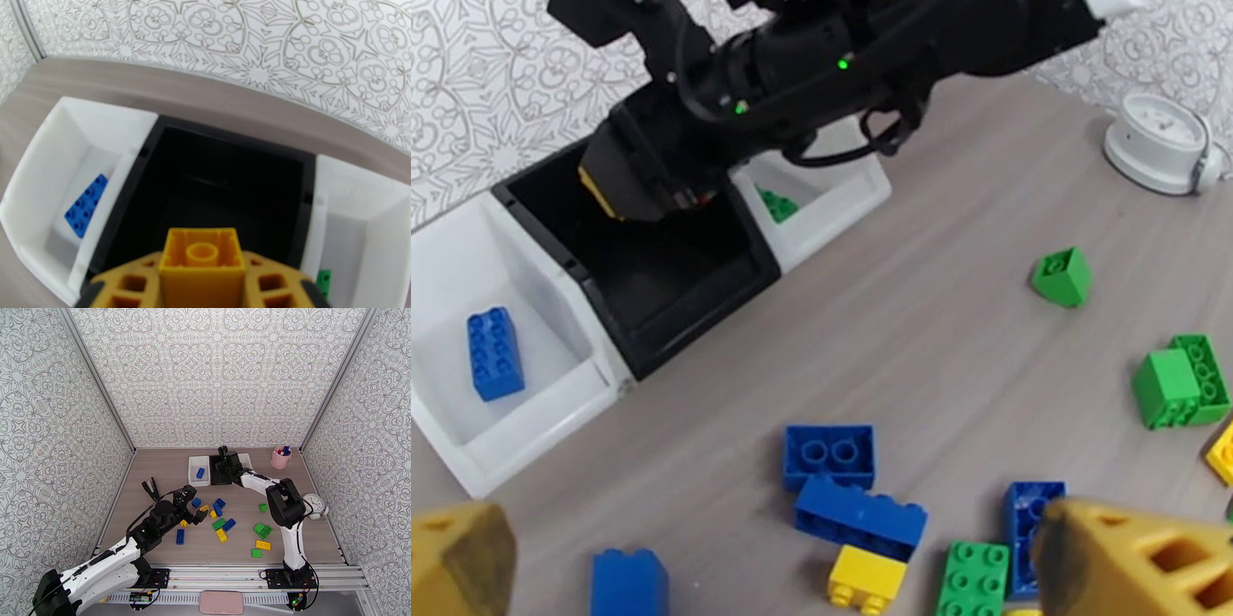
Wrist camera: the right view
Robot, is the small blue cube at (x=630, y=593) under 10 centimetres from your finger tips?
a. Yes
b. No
b
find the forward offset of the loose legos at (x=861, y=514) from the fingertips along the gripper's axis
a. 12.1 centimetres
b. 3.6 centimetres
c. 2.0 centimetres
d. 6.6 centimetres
a
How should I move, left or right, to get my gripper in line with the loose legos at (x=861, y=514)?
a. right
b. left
a
